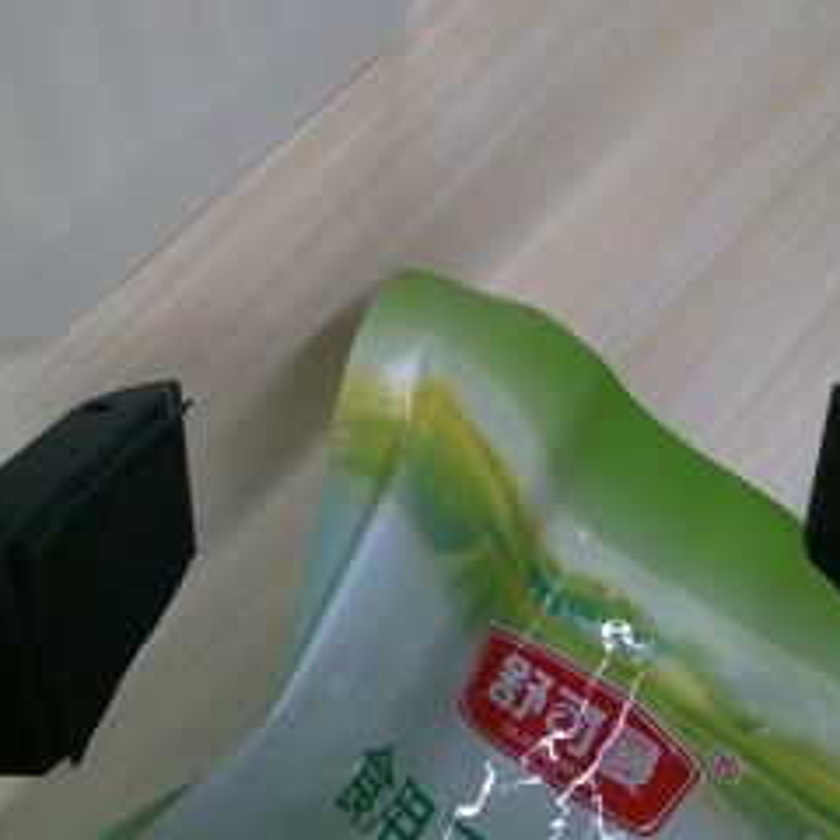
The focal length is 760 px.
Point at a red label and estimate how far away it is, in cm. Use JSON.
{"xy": [565, 726], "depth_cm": 12.5}
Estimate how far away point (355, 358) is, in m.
0.120
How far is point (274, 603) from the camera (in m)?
0.147
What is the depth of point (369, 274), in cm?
16.7
